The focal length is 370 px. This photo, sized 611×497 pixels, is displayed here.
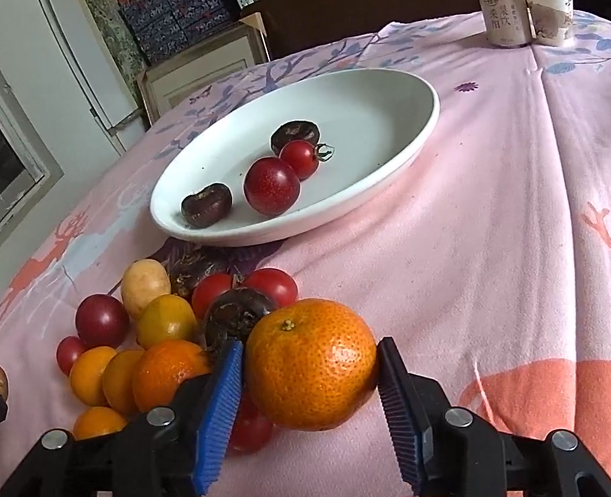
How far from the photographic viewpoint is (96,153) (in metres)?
1.35

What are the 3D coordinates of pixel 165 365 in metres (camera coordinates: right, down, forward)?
(-0.061, 0.051, 0.147)

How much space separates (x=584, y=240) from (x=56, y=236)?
58.6 centimetres

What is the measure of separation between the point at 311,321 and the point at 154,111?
5.437 feet

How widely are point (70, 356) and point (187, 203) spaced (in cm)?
14.8

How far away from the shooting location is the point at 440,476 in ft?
0.20

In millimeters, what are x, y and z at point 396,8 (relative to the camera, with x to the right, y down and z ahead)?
(295, -795, 1008)

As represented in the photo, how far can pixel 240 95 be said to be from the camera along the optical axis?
59.0 cm

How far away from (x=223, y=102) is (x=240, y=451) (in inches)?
23.14

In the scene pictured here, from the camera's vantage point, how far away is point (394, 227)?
21.7 centimetres

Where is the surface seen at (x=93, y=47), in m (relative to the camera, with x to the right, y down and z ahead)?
(-0.932, -0.883, 1.252)

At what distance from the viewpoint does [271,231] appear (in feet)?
0.69

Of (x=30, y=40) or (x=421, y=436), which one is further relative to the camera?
(x=30, y=40)

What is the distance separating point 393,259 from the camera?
0.654 ft

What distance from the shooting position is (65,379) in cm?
22.7

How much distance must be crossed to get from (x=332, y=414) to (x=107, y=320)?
7.23 inches

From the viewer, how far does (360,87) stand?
1.147 ft

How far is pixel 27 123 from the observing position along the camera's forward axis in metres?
1.07

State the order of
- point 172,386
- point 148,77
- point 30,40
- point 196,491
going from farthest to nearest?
point 148,77 > point 30,40 > point 172,386 > point 196,491

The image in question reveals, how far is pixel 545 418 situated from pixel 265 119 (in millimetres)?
375

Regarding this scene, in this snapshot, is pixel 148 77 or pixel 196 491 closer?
pixel 196 491

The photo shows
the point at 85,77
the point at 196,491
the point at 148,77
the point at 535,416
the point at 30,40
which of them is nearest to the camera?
the point at 196,491

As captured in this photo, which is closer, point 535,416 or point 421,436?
point 421,436
